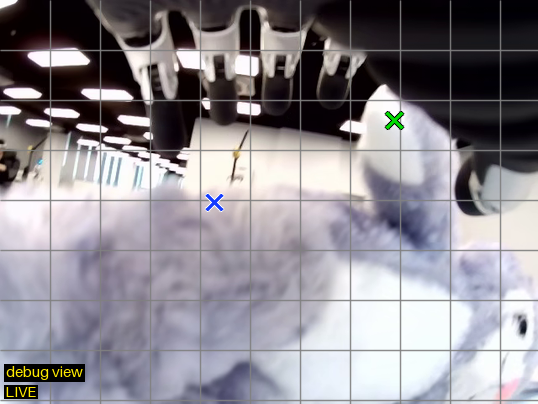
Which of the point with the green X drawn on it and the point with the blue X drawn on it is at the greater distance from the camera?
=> the point with the green X drawn on it
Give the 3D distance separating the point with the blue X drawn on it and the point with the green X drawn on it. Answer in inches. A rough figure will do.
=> 3 in
